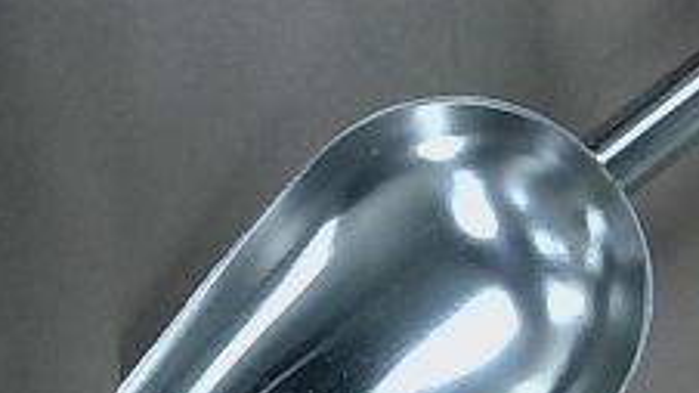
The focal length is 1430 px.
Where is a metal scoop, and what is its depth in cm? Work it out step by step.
Position in the image: (425, 326)
Edges: (420, 103), (645, 329)
Size in pixels = √((645 - 420)² + (329 - 103)²) = 319 px
Real size ≈ 7.9 cm
Depth = focal length × real size / size in pixels = 1430 × 7.9 / 319 = 35.4 cm
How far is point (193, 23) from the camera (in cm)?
40.1
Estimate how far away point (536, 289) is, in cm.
37.0
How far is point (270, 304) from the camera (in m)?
0.370
